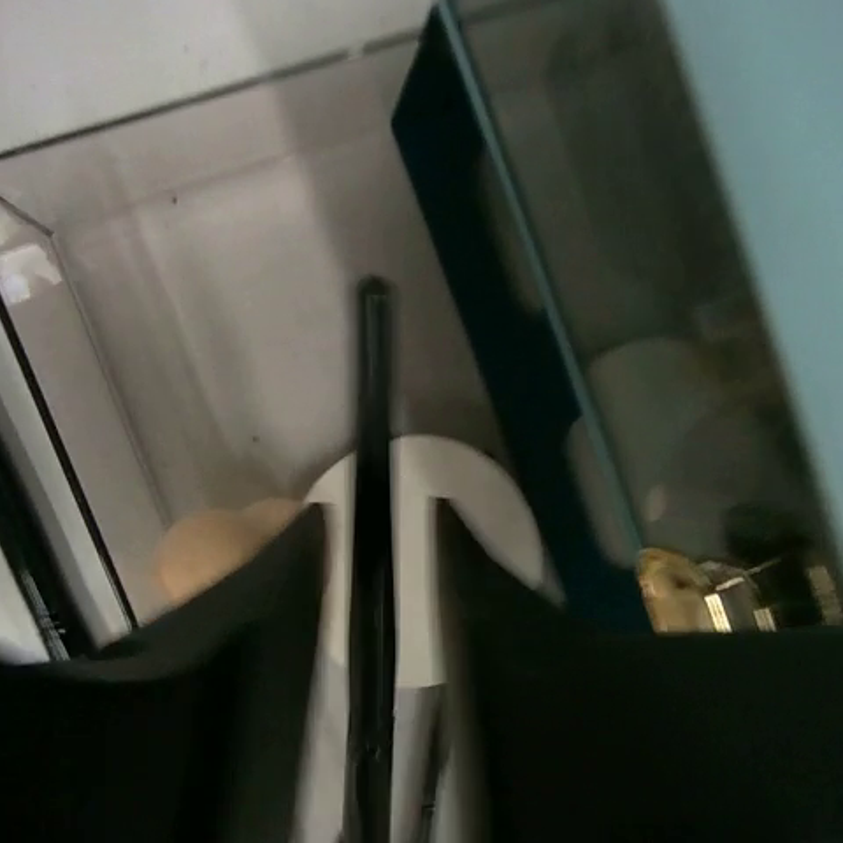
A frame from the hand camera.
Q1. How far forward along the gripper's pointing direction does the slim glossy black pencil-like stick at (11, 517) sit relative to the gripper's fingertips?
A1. 44 millimeters

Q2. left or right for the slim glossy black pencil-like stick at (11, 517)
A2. left

